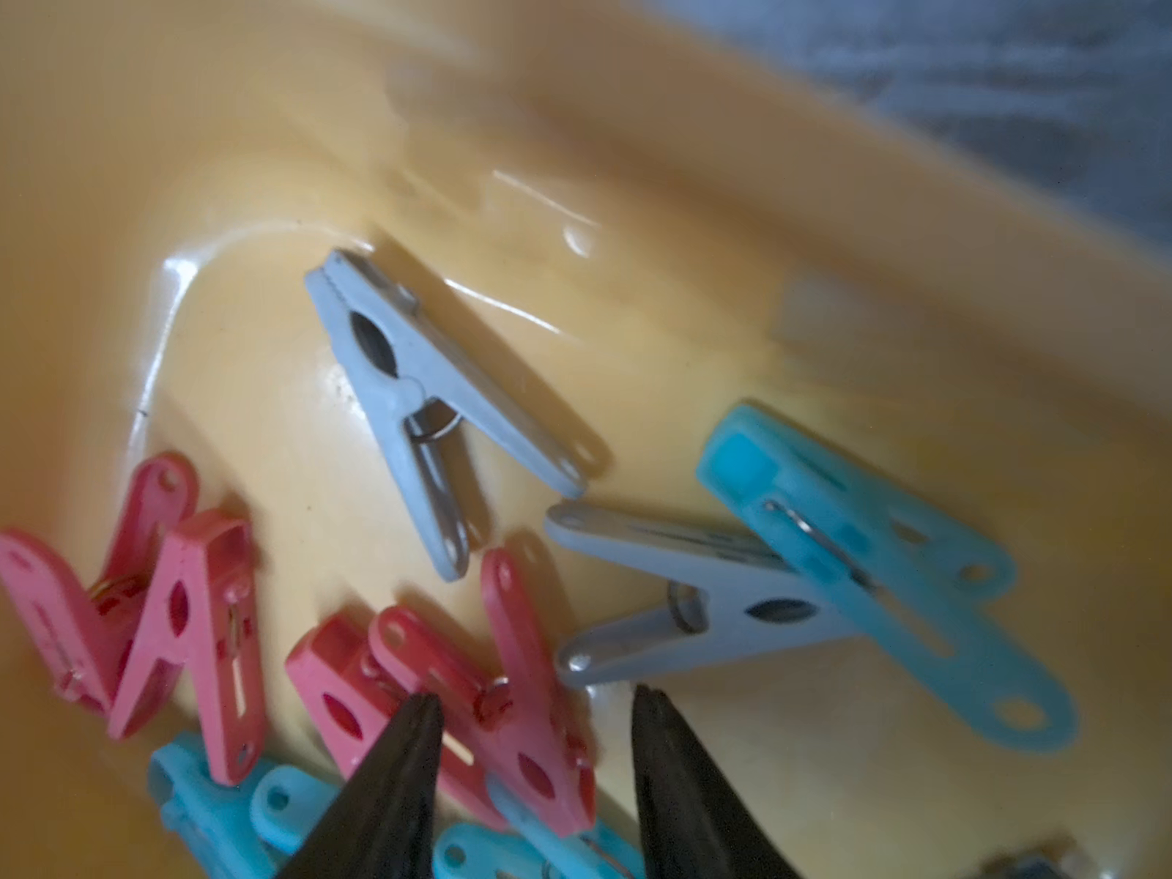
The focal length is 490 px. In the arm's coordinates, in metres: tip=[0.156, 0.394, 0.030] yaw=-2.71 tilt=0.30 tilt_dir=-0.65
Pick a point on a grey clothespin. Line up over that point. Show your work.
Grey clothespin: pixel (405, 368)
Spot straight below the gripper: (542, 719)
Error right in the picture ≈ -0.023 m
Error up in the picture ≈ 0.062 m
Picture right, in the arm's axes = (cos(yaw), sin(yaw)) = (cos(-2.71), sin(-2.71)) = (-0.908, -0.418)
Picture up, in the arm's axes = (-sin(yaw), cos(yaw)) = (0.418, -0.908)
Move = error right × picture right + error up × picture up = -0.023 × (-0.908, -0.418) + 0.062 × (0.418, -0.908) = (0.047, -0.047) m
New position = tip + move = (0.156, 0.394) + (0.047, -0.047) = (0.203, 0.347) m
Distance to move = √(0.047² + (-0.047)²) = 0.066 m
Already lined up (within 0.02 m)? 0.066 ≥ 0.02, so no
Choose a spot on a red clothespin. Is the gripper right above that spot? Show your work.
Red clothespin: pixel (83, 624)
Spot straight below the gripper: (542, 719)
Error right in the picture ≈ -0.083 m
Error up in the picture ≈ 0.017 m
Picture right, in the arm's axes = (cos(yaw), sin(yaw)) = (cos(-2.71), sin(-2.71)) = (-0.908, -0.418)
Picture up, in the arm's axes = (-sin(yaw), cos(yaw)) = (0.418, -0.908)
Move = error right × picture right + error up × picture up = -0.083 × (-0.908, -0.418) + 0.017 × (0.418, -0.908) = (0.082, 0.019) m
New position = tip + move = (0.156, 0.394) + (0.082, 0.019) = (0.238, 0.413) m
Distance to move = √(0.082² + 0.019²) = 0.084 m
Lined up (within 0.02 m)? 0.084 ≥ 0.02, so no
